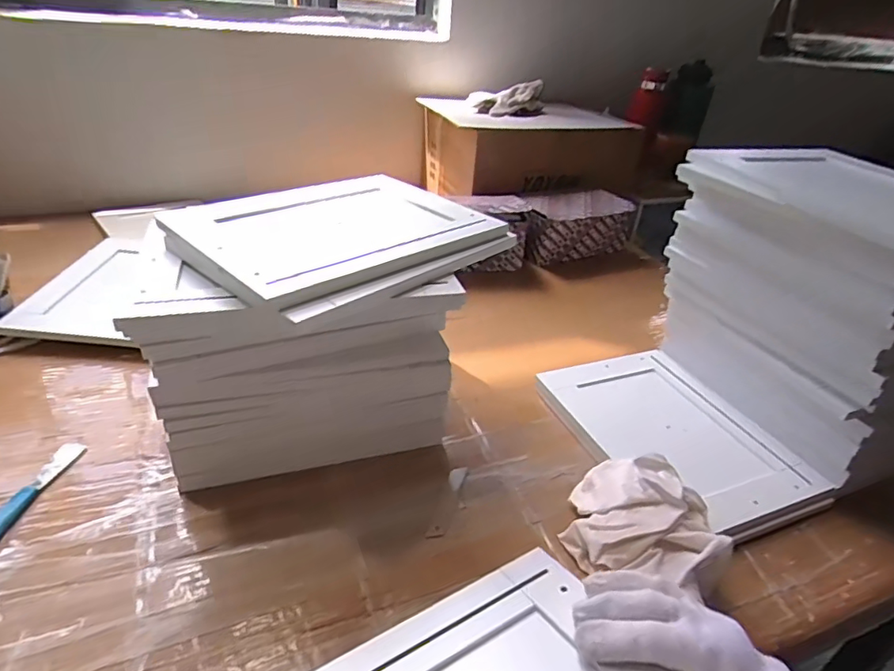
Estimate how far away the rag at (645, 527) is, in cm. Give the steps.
Opposite edges: (570, 502), (733, 541)
True size ≈ 16.3 cm
Apparent size = √((733 − 570)² + (541 − 502)²) = 168 px
Focal length ≈ 530 px
Distance from the camera = focal length × true size ÷ apparent size = 530 × 16.3 ÷ 168 = 51.4 cm
